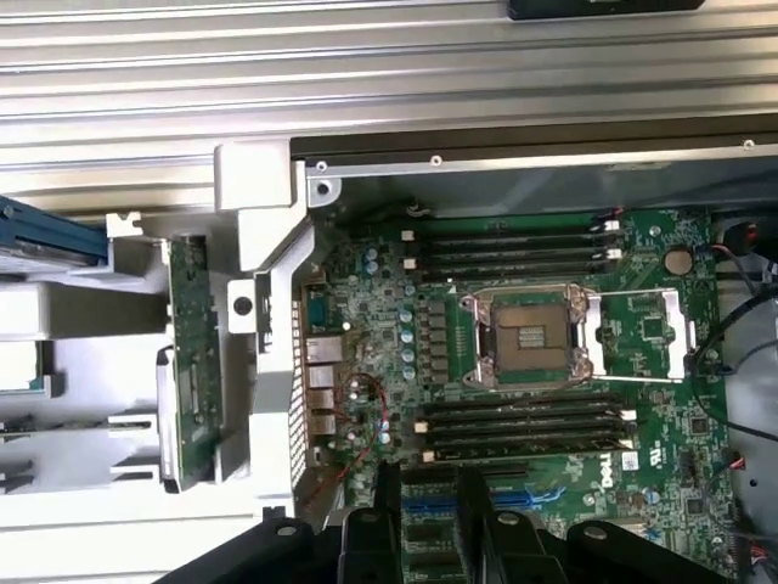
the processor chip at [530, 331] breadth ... 55 mm
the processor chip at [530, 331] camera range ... 351 mm
